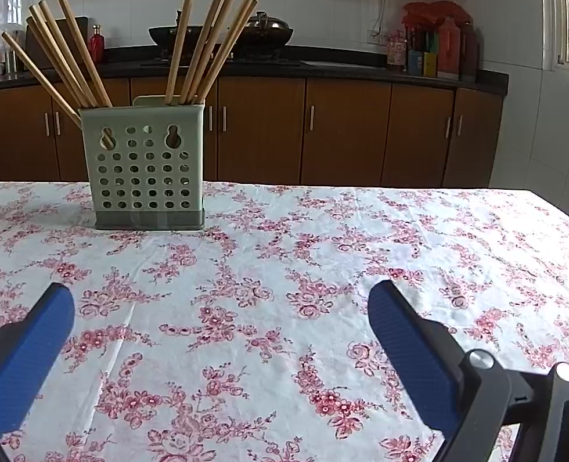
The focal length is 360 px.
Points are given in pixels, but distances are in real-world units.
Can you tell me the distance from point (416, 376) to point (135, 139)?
13.16 inches

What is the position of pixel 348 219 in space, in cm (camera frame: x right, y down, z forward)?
(8.4, -1.4, 46.0)

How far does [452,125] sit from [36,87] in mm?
2019

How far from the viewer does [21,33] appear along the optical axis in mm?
1450

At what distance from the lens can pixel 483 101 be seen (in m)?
1.613

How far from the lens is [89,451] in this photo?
152mm

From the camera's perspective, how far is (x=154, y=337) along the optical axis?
0.805 ft

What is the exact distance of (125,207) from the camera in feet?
1.212

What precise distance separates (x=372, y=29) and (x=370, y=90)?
2.343 feet

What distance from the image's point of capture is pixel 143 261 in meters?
0.327

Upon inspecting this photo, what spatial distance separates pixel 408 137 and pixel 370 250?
1.423 meters

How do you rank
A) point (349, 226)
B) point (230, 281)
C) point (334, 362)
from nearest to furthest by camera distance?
point (334, 362) < point (230, 281) < point (349, 226)

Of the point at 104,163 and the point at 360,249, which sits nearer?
the point at 104,163

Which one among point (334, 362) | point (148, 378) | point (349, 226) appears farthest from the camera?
point (349, 226)

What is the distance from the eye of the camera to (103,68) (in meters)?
1.306

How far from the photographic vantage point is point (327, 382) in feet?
0.749

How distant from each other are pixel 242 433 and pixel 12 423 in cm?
15.3

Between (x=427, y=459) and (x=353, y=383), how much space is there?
0.258ft

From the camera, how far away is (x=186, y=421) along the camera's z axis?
188 mm

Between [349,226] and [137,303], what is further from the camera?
[349,226]

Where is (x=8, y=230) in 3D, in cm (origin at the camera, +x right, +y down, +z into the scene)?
(-32.7, 0.9, 33.6)

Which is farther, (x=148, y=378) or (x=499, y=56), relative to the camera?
(x=499, y=56)

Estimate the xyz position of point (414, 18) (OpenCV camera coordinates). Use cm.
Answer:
(83.9, -121.9, 177.0)
